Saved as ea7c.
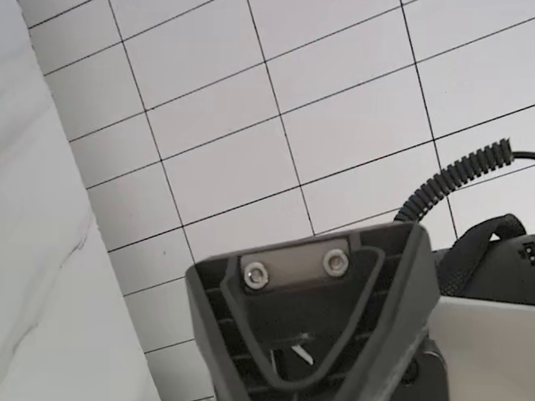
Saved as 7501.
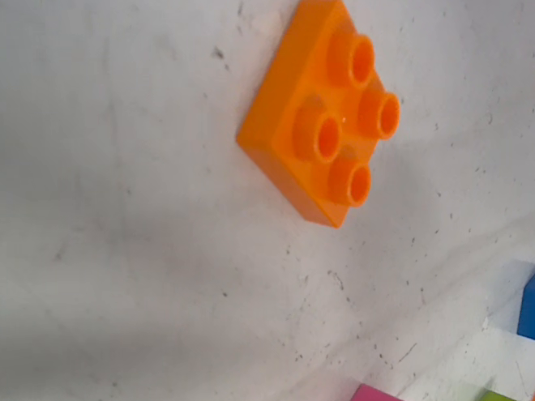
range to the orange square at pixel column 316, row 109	10.6 centimetres
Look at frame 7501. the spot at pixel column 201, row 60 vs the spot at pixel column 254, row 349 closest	The spot at pixel column 201, row 60
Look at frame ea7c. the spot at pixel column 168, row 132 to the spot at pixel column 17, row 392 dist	36.1 centimetres
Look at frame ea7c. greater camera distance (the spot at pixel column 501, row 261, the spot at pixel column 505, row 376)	The spot at pixel column 501, row 261
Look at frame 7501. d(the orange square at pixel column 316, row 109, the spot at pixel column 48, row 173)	4.9 centimetres
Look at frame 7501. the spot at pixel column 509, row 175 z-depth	24.4 centimetres
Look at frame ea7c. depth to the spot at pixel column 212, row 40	71.9 centimetres
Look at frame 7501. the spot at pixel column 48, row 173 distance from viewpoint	8.0 centimetres
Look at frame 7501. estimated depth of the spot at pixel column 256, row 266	11.9 centimetres
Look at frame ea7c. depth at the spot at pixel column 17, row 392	48.4 centimetres
